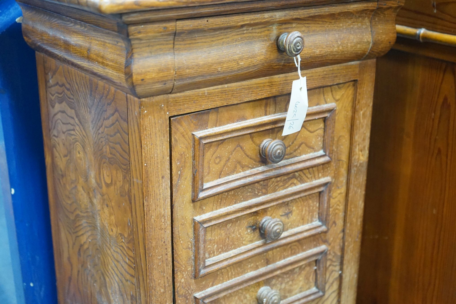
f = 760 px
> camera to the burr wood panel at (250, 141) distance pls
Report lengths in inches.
37.6 inches
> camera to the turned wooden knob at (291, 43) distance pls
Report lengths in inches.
35.3 inches
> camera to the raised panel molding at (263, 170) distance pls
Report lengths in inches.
38.3 inches
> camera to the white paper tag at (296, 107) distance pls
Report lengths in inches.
37.3 inches
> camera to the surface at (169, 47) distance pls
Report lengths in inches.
32.8 inches
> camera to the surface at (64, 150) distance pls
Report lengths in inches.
40.4 inches
